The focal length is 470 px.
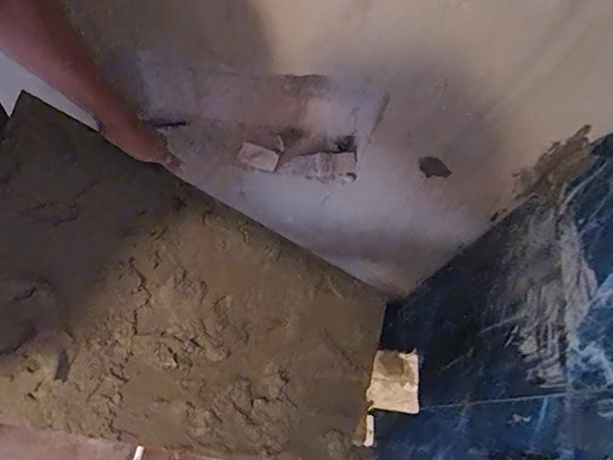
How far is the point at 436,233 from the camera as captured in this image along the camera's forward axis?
3.982 ft

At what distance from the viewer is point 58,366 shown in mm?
538

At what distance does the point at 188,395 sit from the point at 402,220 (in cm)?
71.8

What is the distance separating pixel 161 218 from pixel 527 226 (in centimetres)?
75.5

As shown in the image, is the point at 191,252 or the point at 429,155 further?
the point at 429,155

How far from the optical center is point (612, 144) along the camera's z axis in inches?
34.03

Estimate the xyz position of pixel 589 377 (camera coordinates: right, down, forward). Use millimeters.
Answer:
(418, 224, 793)

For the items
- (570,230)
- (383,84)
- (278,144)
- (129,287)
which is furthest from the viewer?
(278,144)

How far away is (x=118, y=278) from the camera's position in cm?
63.4

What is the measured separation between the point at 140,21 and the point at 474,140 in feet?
2.095

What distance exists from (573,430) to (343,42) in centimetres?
69.1

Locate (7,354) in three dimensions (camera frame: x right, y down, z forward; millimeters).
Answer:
(-355, 148, 504)

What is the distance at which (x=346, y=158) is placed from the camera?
112.5cm

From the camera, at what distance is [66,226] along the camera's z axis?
0.590 m

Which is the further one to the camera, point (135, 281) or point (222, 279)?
point (222, 279)

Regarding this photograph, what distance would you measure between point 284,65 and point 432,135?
35.7 centimetres

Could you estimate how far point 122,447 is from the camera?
1.732m

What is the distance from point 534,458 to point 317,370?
0.378m

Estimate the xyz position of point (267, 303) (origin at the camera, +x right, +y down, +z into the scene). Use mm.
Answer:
(-74, 132, 841)

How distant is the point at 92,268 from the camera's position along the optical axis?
1.983 feet

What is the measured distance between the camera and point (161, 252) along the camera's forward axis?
2.263ft

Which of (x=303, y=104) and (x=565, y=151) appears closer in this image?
(x=565, y=151)

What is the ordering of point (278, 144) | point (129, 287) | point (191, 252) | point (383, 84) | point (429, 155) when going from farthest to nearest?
point (278, 144) > point (429, 155) > point (383, 84) > point (191, 252) > point (129, 287)
